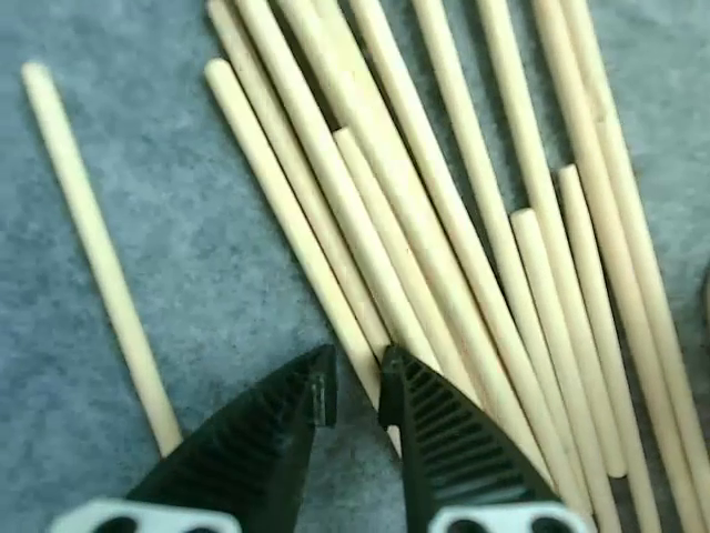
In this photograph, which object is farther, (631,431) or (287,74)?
(631,431)

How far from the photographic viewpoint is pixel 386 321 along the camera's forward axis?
0.124m

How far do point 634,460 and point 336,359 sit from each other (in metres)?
0.085

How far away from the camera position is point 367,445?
132 mm

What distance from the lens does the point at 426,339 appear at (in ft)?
0.409

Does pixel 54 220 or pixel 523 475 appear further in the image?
pixel 54 220

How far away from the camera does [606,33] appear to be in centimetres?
11.8

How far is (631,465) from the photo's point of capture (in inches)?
5.35

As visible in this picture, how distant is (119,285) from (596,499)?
135mm

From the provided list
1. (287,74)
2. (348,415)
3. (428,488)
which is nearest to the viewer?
(428,488)

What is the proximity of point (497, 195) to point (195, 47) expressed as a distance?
7.6cm

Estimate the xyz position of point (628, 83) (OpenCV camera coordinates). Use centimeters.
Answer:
(6.2, -4.4, 12.0)

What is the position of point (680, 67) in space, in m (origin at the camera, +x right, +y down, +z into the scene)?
(0.076, -0.048, 0.121)

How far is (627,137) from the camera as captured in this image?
0.123 metres

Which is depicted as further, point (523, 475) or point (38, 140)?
point (38, 140)

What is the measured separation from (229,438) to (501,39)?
10.0cm

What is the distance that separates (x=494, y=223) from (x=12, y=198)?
111mm

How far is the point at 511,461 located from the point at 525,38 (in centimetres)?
9.2

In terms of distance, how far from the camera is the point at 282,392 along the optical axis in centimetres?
10.4

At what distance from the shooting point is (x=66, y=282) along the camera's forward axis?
0.118m

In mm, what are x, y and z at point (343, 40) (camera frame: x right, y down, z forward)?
(-5, -50, 110)

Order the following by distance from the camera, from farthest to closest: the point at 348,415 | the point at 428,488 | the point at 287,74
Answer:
the point at 348,415 → the point at 287,74 → the point at 428,488

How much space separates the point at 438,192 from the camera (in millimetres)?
117
